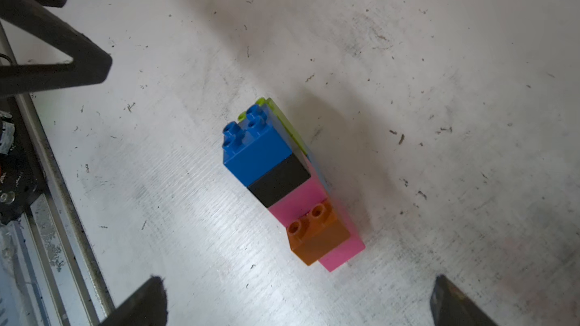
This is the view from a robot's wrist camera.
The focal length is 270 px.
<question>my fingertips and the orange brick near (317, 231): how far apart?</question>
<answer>around 59 mm</answer>
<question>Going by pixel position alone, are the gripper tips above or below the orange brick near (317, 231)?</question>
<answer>below</answer>
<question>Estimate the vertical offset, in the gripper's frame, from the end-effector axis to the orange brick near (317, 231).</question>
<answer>23 mm down</answer>
